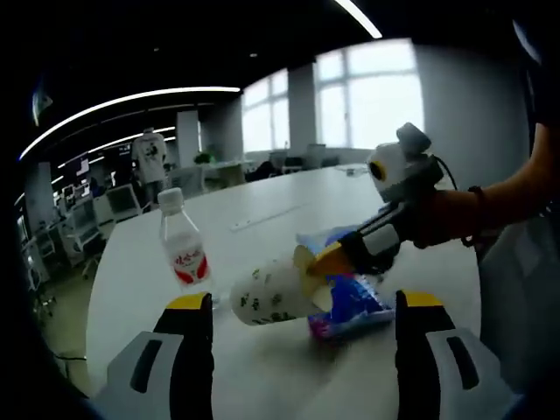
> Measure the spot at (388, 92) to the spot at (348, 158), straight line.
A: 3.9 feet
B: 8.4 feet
A
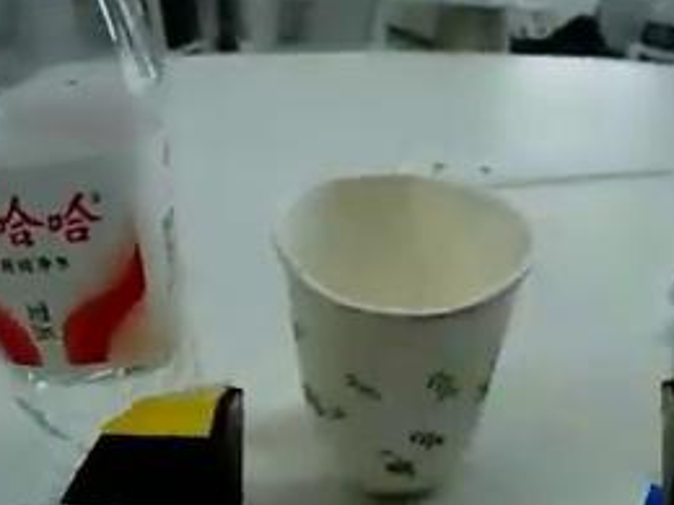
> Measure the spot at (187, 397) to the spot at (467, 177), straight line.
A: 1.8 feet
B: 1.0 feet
B
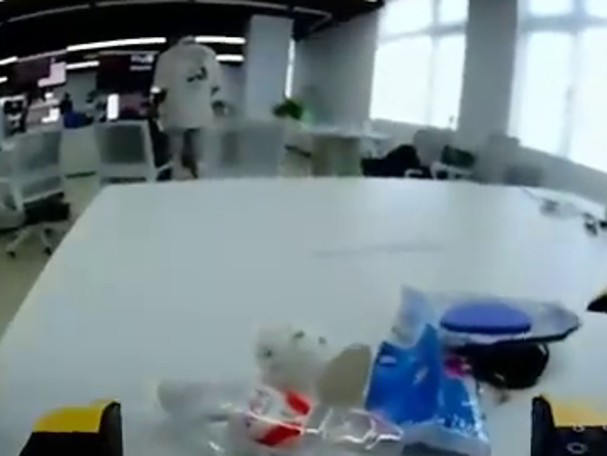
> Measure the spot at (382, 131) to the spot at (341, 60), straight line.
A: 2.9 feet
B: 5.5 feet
B
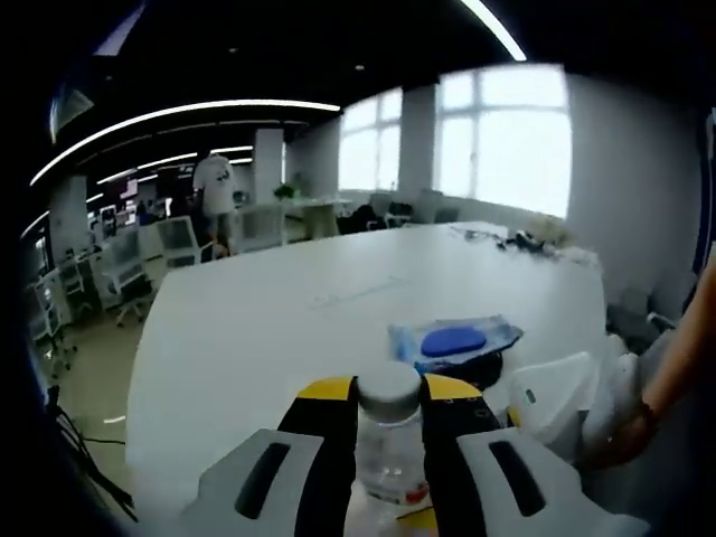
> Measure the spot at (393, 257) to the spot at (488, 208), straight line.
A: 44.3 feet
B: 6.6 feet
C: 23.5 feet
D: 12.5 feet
B
